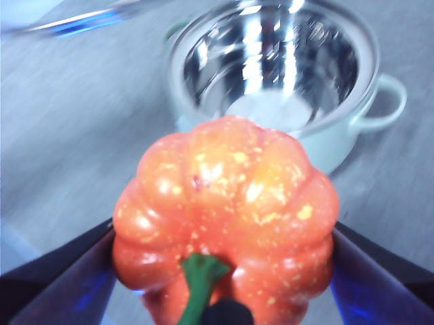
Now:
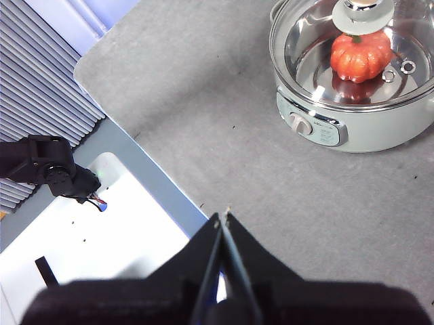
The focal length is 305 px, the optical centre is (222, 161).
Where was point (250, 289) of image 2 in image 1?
on the gripper
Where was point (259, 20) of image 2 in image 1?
[153, 58]
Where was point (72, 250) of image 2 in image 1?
out of view
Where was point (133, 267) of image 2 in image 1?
out of view
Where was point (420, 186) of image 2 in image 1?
[352, 222]
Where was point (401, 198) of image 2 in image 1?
hidden
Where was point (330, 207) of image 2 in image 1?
hidden
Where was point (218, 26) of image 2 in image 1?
[105, 65]
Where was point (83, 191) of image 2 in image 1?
out of view
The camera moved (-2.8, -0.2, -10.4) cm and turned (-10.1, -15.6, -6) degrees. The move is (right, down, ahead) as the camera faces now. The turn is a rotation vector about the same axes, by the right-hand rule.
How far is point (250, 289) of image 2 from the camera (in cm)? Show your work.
Same point in image 1: it moves with the camera, so can't triangulate
Estimated depth ≈ 7.5 cm
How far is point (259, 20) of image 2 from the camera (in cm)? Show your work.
Same point in image 1: (153, 58)
Lens distortion: small
With the camera's turn undone = (153, 58) rotated by (10.1, 15.6, 6) degrees = (250, -7)
Shift in y = -7 - 20 = -27 px
Pixels from centre = -7 - 161 = -168 px
Depth = (focal length × move down - pixels from centre × move ahead) / shift = (305 × (-0.2) - (-168) × (-10.4)) / (-27) = (-61 - 1747.2) / (-27) = -1808.2 / (-27) = 67.0 cm
